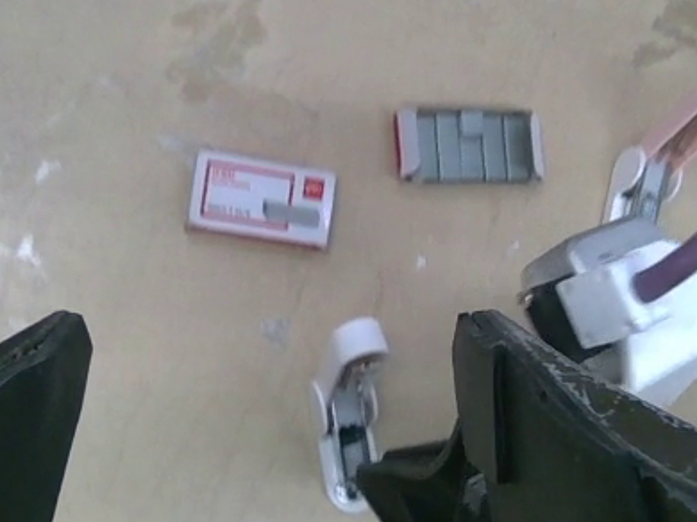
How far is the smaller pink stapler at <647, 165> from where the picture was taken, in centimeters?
41.8 cm or so.
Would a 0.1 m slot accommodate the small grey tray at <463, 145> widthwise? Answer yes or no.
Yes
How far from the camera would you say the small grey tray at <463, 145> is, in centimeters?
That's 41.1 cm.
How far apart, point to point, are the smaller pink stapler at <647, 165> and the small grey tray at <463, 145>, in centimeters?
approx 10.3 cm
